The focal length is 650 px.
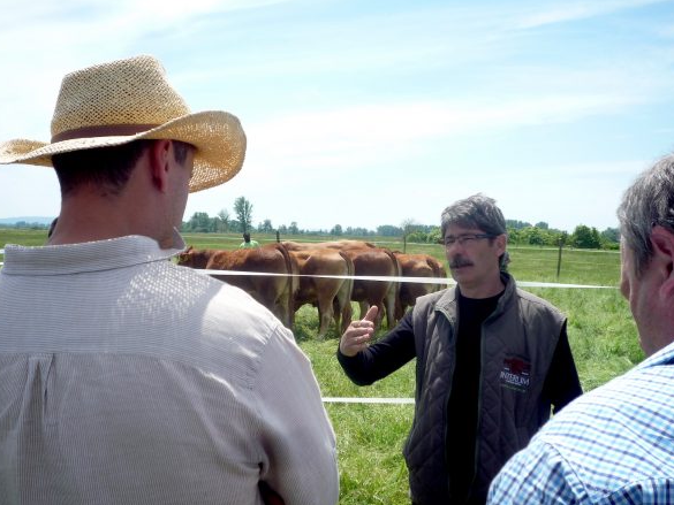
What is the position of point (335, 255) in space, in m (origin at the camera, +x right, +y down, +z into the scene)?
(-0.02, 0.07, 12.84)

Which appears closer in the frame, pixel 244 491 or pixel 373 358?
pixel 244 491

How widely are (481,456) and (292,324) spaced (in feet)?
32.4

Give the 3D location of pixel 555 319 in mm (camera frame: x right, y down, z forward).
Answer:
(892, 273, 2639)

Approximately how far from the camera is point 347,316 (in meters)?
12.3

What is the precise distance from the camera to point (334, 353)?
9.55m

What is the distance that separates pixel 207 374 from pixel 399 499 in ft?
10.9

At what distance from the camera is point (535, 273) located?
80.8ft

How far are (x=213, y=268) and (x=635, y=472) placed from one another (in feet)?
41.8

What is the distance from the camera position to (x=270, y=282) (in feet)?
39.7

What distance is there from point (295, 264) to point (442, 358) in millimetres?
10073

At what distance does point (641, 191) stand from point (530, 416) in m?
1.60

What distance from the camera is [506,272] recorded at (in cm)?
293

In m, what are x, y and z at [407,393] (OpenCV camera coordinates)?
(0.74, 1.50, 6.83)

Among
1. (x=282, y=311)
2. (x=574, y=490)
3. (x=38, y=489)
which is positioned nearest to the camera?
(x=574, y=490)

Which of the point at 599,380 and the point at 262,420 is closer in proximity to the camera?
the point at 262,420

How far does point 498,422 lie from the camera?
8.12 feet

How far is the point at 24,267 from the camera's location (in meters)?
1.28

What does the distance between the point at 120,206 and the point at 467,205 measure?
6.19 feet

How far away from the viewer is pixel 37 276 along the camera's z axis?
4.13ft

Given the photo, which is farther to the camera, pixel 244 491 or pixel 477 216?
pixel 477 216

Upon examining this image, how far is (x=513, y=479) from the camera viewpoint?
86cm

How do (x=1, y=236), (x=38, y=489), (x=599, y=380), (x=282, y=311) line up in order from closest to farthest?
(x=38, y=489) < (x=599, y=380) < (x=282, y=311) < (x=1, y=236)
